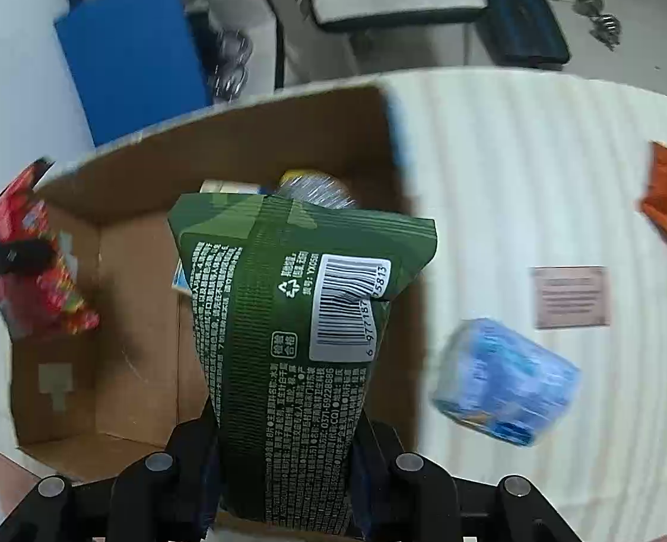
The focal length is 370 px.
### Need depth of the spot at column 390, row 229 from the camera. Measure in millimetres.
around 96 mm

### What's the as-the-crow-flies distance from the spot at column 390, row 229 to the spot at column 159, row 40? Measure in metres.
around 0.776 m

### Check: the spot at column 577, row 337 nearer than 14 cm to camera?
no

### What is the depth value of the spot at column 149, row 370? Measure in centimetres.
around 31.5 cm

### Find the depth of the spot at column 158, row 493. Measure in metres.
around 0.059 m

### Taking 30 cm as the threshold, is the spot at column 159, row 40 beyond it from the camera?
yes

